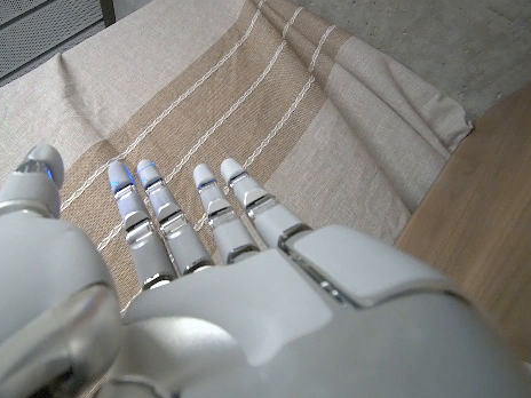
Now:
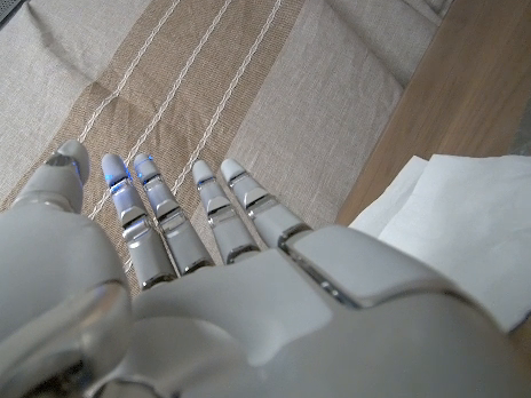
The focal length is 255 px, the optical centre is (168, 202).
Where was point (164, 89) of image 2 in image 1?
[171, 161]
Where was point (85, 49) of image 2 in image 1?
[103, 107]
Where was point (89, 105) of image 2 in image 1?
[94, 162]
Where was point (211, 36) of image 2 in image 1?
[226, 120]
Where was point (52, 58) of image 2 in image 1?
[69, 109]
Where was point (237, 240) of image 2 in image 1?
moved
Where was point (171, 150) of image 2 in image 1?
hidden
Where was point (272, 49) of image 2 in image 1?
[284, 146]
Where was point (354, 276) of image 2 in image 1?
on the gripper
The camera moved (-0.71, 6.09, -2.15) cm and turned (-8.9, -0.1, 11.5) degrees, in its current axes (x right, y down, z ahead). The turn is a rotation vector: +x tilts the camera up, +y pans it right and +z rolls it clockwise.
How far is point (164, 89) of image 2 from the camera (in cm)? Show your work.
Match in image 1: (171, 161)
Lens distortion: small, but non-square pixels can throw off triangulation
Depth ≈ 55.1 cm
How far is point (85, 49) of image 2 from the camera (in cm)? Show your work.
Match in image 1: (103, 107)
Lens distortion: small, but non-square pixels can throw off triangulation
Depth ≈ 58.0 cm
